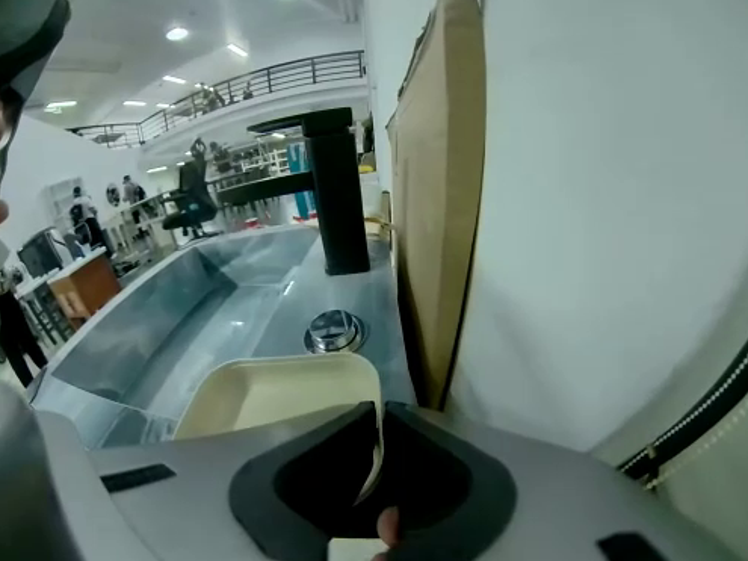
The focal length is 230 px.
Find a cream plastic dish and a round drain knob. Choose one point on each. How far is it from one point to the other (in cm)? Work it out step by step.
Cream plastic dish: pixel (277, 390), depth ≈ 13.6 cm
Round drain knob: pixel (333, 333), depth ≈ 17.0 cm
Difference in the image plane ≈ 4.7 cm
Depth difference = 17.0 - 13.6 = 3.4 cm
Distance = √(difference in the image plane² + depth difference²) = √(4.7² + 3.4²) = 5.8 cm
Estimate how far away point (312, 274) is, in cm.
27.1
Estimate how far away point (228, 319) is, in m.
0.410
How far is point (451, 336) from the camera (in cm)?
14.6
